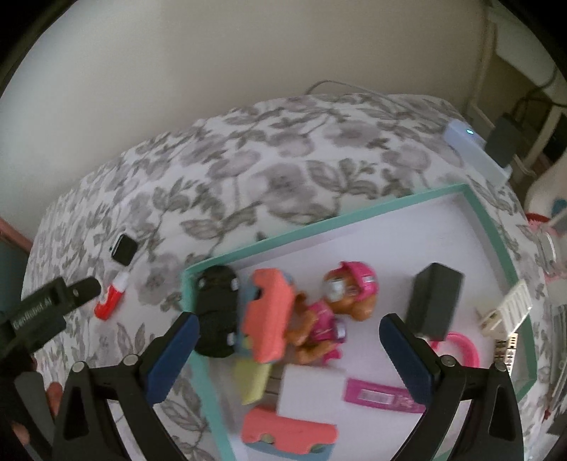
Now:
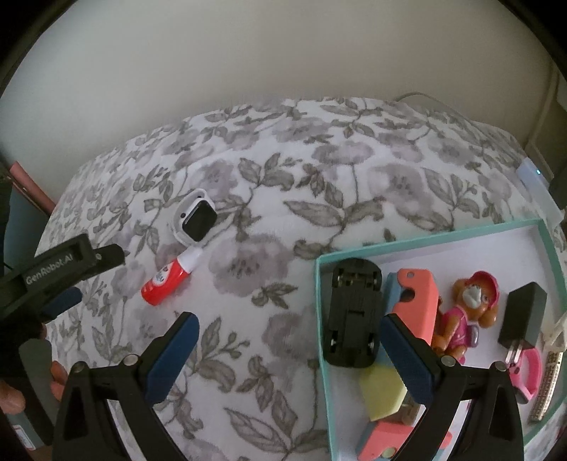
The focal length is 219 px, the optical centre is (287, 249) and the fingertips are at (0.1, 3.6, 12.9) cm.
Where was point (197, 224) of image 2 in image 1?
[127, 251]
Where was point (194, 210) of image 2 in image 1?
[118, 243]
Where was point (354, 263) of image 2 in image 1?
[215, 270]
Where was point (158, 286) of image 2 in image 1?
[103, 305]
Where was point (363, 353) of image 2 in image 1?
[220, 344]
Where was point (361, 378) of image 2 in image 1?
[232, 366]
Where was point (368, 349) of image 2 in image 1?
[225, 341]
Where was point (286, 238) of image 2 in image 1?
[180, 254]
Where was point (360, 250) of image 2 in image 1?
[219, 257]
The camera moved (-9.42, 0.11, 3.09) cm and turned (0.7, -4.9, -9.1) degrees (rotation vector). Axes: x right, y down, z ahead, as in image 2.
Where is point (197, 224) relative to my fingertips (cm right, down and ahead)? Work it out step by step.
In image 1: (127, 251)
Lens distortion: too large to triangulate
Depth by eye ≈ 19.7 cm
Right of the camera ≈ -8.6 cm
Down from the camera ≈ -2.4 cm
From the fingertips = (right, down, depth) - fingertips = (-8.6, -2.4, 19.7) - (0.1, 3.6, 12.9) = (-8.7, -6.0, 6.8) cm
Between the fingers? no
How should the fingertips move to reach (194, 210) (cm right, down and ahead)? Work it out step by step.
In image 1: (118, 243)
Lens distortion: too large to triangulate
Depth by eye ≈ 19.0 cm
Right of the camera ≈ -8.7 cm
Down from the camera ≈ -3.7 cm
From the fingertips = (right, down, depth) - fingertips = (-8.7, -3.7, 19.0) - (0.1, 3.6, 12.9) = (-8.8, -7.3, 6.1) cm
Between the fingers? no
